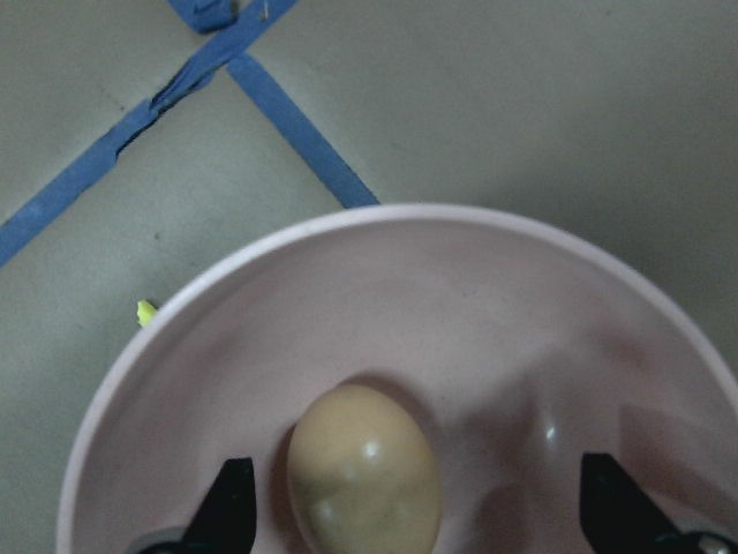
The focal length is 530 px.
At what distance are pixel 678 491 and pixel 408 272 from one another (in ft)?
0.273

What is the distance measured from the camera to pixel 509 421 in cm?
16.8

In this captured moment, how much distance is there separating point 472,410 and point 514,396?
14mm

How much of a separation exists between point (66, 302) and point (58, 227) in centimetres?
2.5

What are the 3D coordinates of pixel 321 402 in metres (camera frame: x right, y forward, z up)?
(-0.015, 0.153, -0.035)

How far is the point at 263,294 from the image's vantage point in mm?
128

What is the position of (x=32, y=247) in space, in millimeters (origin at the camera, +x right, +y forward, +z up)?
(-112, 177, 10)

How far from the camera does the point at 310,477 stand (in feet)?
0.483

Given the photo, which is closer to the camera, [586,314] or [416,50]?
[586,314]

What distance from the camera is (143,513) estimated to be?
132mm

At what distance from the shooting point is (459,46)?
0.173m

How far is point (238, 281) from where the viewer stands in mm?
111

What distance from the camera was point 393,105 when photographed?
0.570 feet

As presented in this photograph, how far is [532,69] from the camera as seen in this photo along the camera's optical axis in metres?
0.173

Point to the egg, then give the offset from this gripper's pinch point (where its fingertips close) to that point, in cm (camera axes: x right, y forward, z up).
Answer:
(363,472), offset (-1.5, -1.6, 0.5)

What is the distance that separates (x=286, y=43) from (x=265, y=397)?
113 millimetres

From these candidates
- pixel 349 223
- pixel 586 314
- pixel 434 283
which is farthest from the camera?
pixel 434 283

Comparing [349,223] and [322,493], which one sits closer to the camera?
[349,223]
